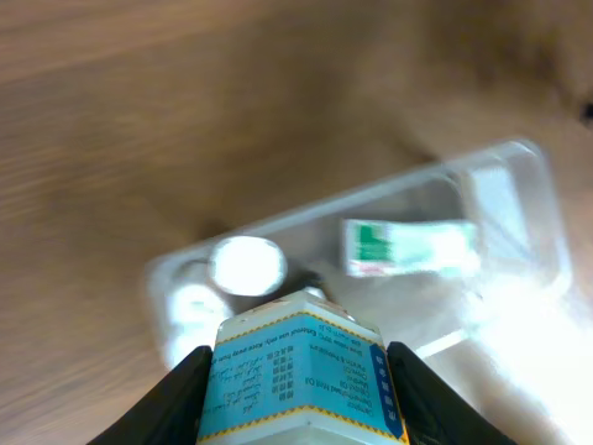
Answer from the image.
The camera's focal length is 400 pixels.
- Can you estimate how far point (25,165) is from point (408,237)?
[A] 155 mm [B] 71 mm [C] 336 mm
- [C]
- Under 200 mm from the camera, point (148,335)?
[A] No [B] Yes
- [A]
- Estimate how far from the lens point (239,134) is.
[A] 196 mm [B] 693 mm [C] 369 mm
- [C]
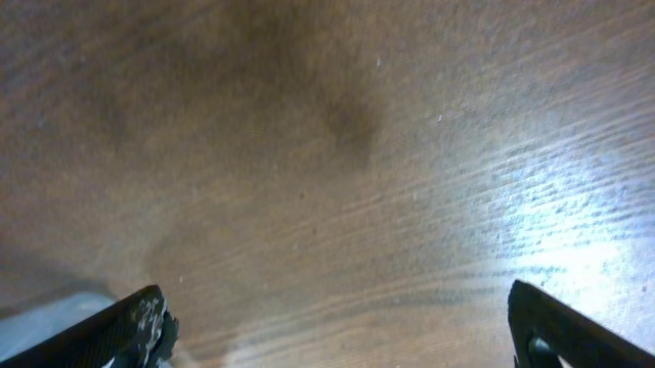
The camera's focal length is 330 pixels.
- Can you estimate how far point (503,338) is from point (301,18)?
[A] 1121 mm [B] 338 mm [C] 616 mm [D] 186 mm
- [D]
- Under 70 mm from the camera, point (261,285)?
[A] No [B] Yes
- [A]
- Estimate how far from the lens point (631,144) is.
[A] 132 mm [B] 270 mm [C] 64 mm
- [A]
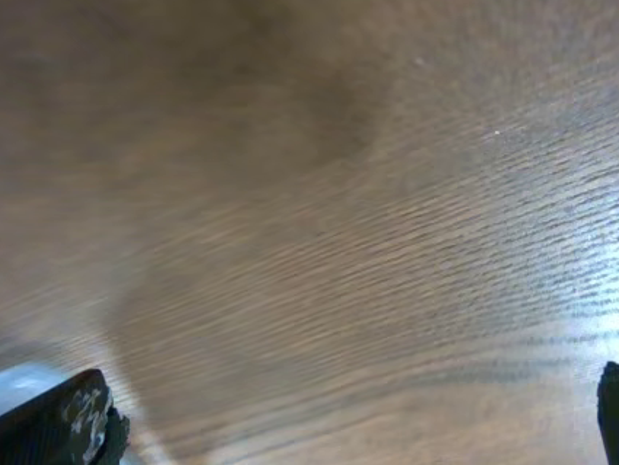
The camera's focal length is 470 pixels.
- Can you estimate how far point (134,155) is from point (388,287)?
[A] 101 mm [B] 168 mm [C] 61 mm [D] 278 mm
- [A]
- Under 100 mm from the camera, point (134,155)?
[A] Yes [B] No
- [B]
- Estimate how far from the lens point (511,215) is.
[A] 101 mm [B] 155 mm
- [B]
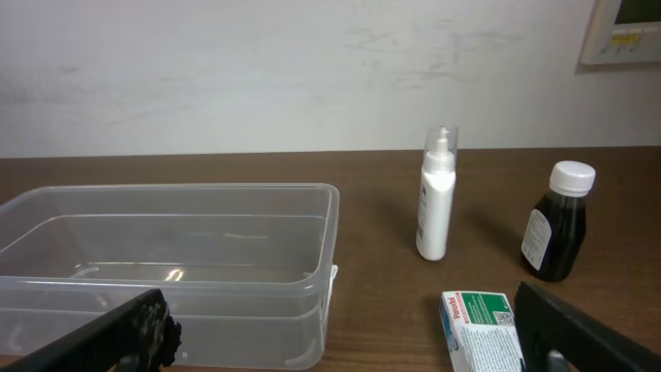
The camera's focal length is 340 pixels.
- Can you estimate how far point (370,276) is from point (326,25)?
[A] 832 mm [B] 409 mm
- [B]
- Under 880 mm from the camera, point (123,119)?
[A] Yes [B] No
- [A]
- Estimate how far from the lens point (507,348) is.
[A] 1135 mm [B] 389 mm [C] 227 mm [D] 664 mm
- [C]
